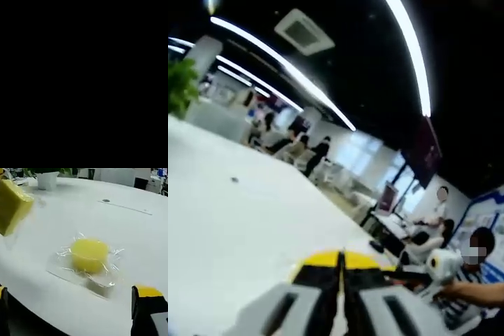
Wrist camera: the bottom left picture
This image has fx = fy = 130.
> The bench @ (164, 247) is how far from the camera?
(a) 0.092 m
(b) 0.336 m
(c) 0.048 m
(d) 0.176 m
(b)
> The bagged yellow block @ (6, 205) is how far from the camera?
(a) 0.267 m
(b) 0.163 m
(b)
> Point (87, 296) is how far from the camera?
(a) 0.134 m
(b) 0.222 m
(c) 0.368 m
(b)
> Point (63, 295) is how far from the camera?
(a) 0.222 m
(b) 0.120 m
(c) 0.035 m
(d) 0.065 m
(a)
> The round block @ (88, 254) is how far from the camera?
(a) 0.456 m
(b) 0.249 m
(b)
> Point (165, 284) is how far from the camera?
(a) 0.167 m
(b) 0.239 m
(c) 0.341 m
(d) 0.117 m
(b)
